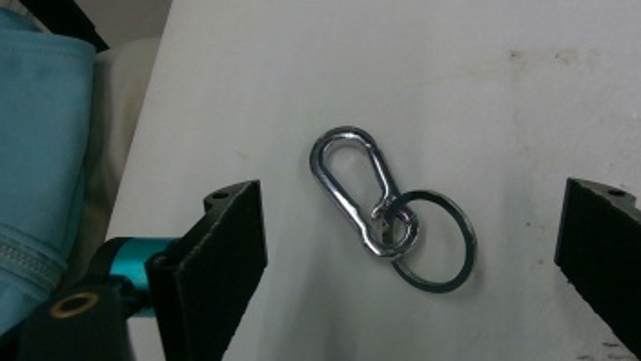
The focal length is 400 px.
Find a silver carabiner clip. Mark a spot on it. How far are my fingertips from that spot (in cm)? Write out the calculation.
Where the fingertips would meet: at (400, 210), depth ~ 11.2 cm
Silver carabiner clip: at (341, 137), depth ~ 13.5 cm
Ahead = object depth - fingertip depth = 13.5 - 11.2 = 2.3 cm
Right of the fingertips ~ -1.8 cm
Down from the fingertips ~ -2.3 cm
Straight-line distance = sqrt(ahead**2 + right**2 + down**2) = sqrt(2.3**2 + (-1.8)**2 + (-2.3)**2) = 3.7 cm
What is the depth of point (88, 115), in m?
0.295
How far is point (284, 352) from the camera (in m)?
0.116
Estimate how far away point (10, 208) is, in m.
0.247
